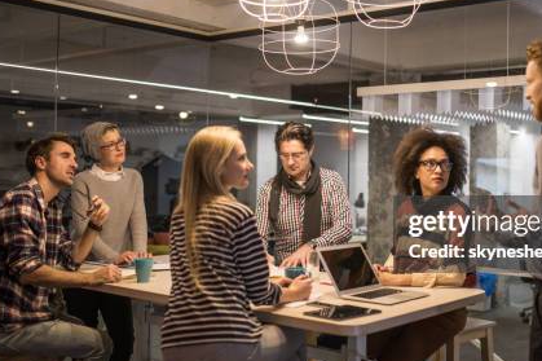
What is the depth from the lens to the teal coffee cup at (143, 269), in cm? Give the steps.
Edge pixels: (144, 257), (144, 282)
Actual size parallel to the image plane ≈ 10.8 cm
Size in pixels = 282 - 257 = 25 px
Focal length ≈ 730 px
Depth = focal length × actual size / size in pixels = 730 × 10.8 / 25 = 315.4 cm
